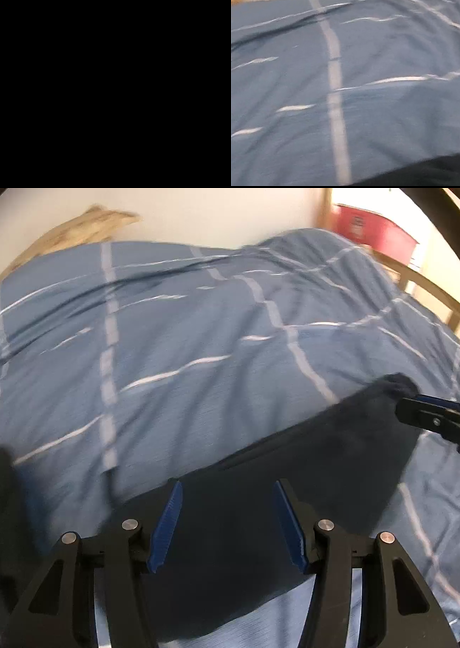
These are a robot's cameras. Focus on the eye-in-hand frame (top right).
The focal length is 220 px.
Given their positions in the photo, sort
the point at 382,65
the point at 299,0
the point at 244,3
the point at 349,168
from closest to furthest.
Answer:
the point at 349,168
the point at 382,65
the point at 244,3
the point at 299,0

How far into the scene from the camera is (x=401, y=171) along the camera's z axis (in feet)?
0.749

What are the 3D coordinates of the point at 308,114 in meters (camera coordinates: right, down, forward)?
(-0.056, 0.032, 0.335)

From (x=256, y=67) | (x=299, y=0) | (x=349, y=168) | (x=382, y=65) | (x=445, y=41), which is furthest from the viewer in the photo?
(x=299, y=0)

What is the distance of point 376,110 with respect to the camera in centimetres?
33.0

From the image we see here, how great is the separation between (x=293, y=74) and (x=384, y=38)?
21.7 cm

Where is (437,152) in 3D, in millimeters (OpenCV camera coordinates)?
(116, 66, 250)

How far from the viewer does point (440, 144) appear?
25.7cm

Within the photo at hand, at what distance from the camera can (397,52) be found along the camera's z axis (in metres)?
0.432

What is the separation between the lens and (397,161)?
257 mm

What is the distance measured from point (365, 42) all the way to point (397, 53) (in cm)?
7.7

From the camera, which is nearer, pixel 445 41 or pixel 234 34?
pixel 445 41

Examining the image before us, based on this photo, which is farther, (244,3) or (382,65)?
(244,3)

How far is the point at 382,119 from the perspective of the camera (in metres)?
0.318

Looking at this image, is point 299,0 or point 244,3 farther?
point 299,0

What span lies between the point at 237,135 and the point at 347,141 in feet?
0.610

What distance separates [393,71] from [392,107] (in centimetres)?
8.2

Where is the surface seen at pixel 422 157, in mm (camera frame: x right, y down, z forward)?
(96, 72, 252)

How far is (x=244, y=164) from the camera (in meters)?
0.286

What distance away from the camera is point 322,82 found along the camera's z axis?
383 mm

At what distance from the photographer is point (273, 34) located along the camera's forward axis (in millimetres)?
675

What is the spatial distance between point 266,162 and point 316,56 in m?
0.236

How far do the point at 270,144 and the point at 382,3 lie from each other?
0.626 metres
